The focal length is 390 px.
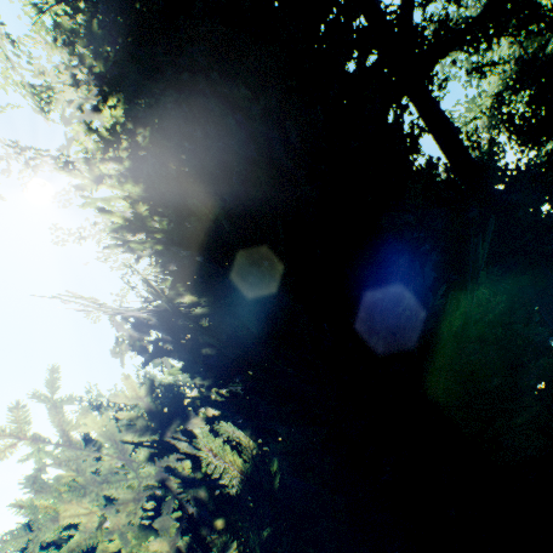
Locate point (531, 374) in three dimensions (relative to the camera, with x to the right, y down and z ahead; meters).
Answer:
(2.83, 1.08, 4.00)

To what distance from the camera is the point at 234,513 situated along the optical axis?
15.6 feet

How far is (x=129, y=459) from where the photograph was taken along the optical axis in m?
5.41

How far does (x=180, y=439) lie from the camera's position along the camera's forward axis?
477 centimetres

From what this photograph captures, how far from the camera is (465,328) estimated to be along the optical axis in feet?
10.2

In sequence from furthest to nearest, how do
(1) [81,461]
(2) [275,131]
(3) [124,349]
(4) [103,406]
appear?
(4) [103,406], (3) [124,349], (2) [275,131], (1) [81,461]

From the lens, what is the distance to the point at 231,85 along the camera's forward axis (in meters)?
6.97

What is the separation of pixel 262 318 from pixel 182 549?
3.25m

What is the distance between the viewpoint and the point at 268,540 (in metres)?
2.85

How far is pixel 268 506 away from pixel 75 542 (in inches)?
200

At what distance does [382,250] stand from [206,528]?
4.93 meters

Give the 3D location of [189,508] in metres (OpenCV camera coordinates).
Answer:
(-1.28, 3.48, 5.82)

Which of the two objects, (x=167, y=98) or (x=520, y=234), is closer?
(x=520, y=234)

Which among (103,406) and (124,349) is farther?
(103,406)

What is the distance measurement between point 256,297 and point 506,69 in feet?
93.8

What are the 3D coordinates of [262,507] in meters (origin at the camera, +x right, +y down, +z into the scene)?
(-0.09, 1.59, 2.62)

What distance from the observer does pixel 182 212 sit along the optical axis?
6.53 meters

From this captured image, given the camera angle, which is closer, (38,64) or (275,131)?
(275,131)

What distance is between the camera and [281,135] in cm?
610

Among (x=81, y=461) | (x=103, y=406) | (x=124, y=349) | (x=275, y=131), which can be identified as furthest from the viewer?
(x=103, y=406)

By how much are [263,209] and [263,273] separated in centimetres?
100

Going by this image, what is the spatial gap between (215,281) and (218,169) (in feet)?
7.14

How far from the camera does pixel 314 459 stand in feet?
19.1
